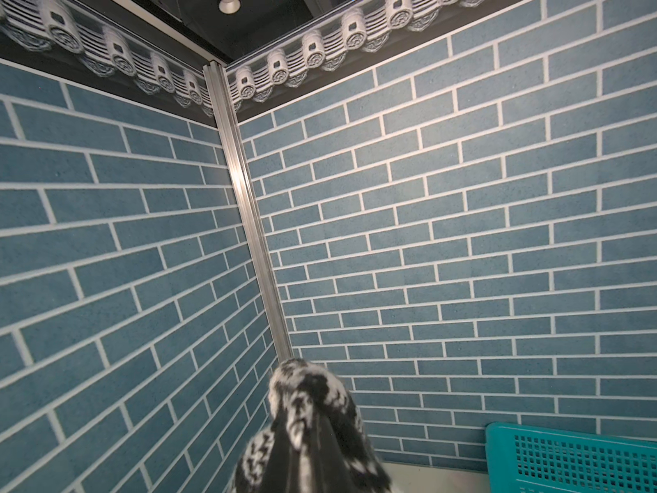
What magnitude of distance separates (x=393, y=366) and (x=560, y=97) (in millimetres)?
546

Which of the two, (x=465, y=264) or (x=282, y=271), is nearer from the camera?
(x=465, y=264)

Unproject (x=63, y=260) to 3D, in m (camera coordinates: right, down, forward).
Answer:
(-0.298, 0.014, 0.282)

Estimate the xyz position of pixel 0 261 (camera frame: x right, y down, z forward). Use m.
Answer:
(-0.312, 0.012, 0.233)

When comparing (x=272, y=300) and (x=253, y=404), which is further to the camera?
(x=272, y=300)

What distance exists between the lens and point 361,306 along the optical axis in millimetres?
635

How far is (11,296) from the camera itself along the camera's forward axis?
0.772 ft

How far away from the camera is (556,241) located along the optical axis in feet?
1.704

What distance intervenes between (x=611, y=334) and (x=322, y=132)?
2.067 ft

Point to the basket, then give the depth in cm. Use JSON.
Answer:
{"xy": [601, 460], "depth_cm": 54.4}

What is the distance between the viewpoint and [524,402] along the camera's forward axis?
586 millimetres

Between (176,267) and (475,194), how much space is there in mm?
537

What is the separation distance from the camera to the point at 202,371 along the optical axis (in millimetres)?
441

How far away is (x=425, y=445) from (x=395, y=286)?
380 mm

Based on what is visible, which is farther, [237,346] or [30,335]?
[237,346]

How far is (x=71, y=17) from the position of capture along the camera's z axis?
0.339 m

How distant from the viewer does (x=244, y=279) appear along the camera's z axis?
60.0 cm

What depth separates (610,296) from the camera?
51.8 cm
